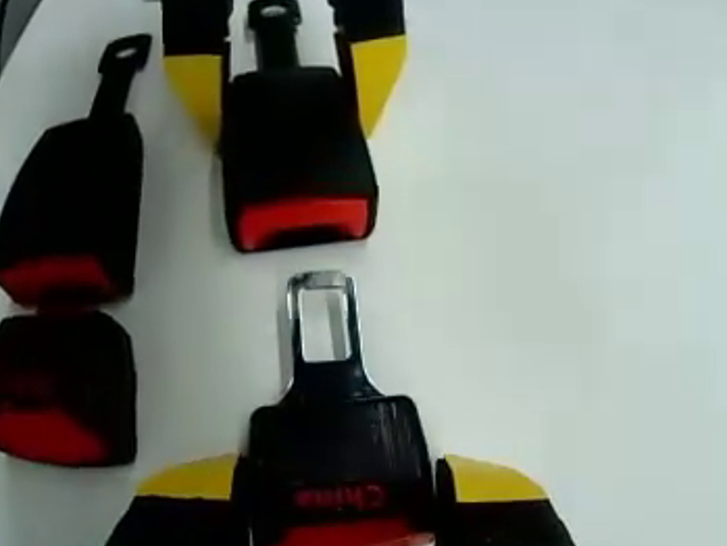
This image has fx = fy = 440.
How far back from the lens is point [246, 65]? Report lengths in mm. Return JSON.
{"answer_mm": 189}
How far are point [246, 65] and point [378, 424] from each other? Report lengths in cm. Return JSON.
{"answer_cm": 16.8}
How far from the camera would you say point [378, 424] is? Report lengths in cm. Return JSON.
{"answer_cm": 12.0}
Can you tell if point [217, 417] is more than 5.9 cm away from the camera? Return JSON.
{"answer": true}
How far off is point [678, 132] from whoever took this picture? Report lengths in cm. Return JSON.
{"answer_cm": 23.4}
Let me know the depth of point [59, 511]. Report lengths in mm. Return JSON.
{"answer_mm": 106}
